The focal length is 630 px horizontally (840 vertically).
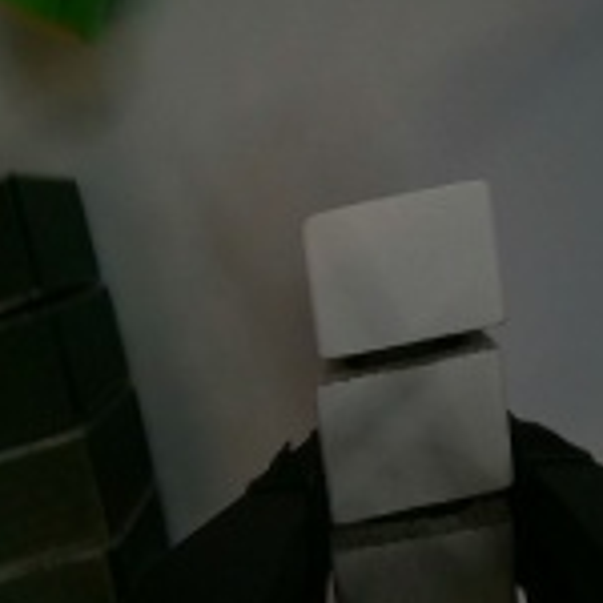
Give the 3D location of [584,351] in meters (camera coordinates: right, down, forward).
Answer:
(0.081, 0.011, 0.172)

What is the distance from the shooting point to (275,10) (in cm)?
17.3

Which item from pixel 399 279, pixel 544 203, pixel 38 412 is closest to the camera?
pixel 399 279

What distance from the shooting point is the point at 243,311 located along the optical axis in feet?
0.58

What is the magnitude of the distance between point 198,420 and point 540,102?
4.53 inches

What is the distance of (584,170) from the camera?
170 millimetres

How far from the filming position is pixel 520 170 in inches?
6.73

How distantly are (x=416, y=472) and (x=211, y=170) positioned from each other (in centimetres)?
9.6

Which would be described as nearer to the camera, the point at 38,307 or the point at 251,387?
the point at 38,307

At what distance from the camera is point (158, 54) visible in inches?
6.93

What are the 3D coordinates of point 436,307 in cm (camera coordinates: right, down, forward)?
(2.3, 0.1, 10.5)

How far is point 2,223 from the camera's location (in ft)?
0.47

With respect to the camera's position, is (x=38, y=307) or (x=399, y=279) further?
(x=38, y=307)

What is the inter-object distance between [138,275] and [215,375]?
29 mm

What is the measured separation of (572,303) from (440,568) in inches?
3.65

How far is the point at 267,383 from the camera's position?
0.18 m

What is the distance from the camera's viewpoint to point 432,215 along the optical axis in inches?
4.11

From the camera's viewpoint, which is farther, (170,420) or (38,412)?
(170,420)

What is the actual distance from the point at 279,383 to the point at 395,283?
7.9 cm

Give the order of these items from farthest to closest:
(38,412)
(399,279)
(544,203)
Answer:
(544,203) > (38,412) > (399,279)

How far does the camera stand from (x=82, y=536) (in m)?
0.15

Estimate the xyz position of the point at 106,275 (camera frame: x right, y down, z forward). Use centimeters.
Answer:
(-5.2, -0.5, 18.0)

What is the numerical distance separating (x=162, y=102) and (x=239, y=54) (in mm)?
22
